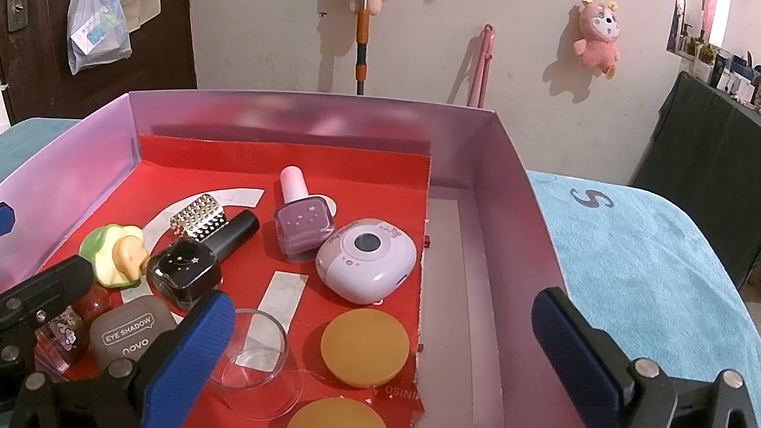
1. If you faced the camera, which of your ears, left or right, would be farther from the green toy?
Left
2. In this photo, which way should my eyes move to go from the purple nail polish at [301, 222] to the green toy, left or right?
Left
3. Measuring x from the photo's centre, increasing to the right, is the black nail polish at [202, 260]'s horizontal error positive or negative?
Negative
